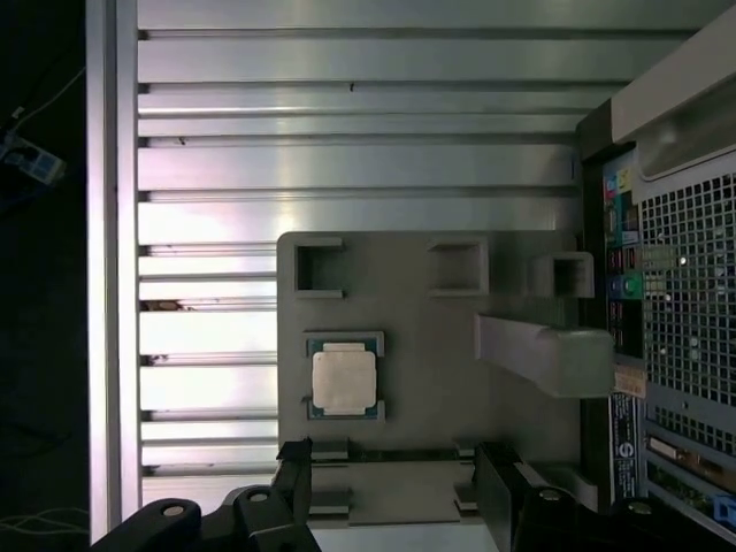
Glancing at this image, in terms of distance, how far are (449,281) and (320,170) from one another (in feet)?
0.401

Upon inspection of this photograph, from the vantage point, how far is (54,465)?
1102mm

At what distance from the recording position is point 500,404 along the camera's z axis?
1.067 ft

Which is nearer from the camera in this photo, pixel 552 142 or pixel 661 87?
pixel 661 87

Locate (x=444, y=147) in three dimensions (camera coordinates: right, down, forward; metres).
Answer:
(0.056, -0.098, 0.333)

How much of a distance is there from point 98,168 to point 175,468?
224mm

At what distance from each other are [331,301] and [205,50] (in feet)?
0.675

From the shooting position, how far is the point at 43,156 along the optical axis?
107.5cm

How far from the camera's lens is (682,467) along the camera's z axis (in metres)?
0.260

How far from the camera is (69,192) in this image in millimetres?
1096

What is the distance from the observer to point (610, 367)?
0.188 meters

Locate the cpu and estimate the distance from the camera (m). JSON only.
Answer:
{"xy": [345, 380], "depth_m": 0.308}

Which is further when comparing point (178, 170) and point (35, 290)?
point (35, 290)

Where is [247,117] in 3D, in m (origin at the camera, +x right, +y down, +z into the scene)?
(-0.087, -0.119, 0.329)

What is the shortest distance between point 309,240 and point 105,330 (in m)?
0.167

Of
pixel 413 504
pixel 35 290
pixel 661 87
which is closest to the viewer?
pixel 661 87

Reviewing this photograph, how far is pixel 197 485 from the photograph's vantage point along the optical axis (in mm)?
325

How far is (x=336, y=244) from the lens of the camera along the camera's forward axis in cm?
28.7
